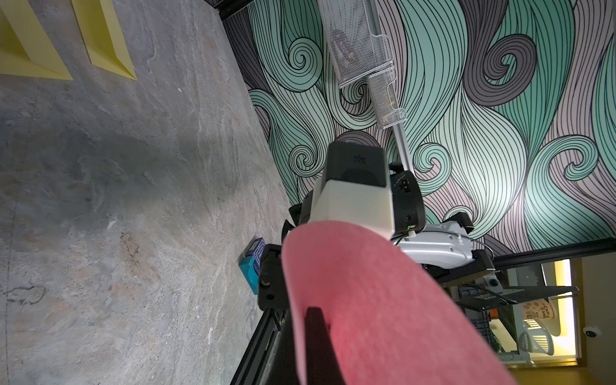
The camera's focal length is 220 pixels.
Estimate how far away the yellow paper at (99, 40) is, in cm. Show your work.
True size ≈ 5.7 cm
Endpoints: (85, 45), (122, 33)
Size in pixels = √((122 - 85)² + (45 - 33)²) = 39 px
Distance from the camera = focal length · true size / size in pixels = 220 · 5.7 / 39 = 32.2 cm
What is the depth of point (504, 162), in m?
0.663
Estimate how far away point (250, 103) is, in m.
0.691
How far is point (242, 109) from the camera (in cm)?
62.8
